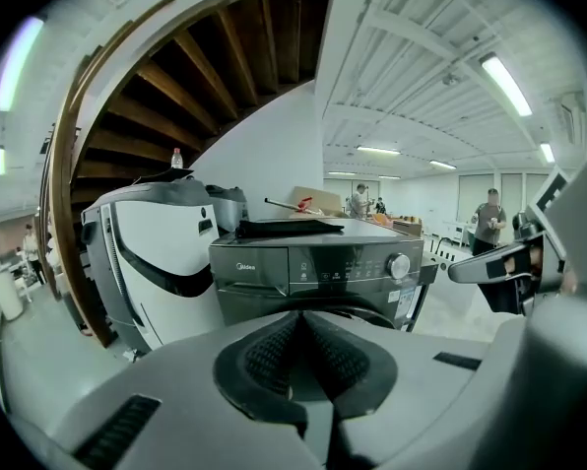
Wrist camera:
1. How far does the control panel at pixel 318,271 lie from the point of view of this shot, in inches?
Approximately 14 in.
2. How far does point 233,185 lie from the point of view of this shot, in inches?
Approximately 68 in.
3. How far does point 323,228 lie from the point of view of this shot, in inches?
Approximately 20 in.
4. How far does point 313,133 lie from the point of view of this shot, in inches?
Approximately 70 in.
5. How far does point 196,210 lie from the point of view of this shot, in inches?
Approximately 25 in.
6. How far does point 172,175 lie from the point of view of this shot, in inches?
Approximately 23 in.
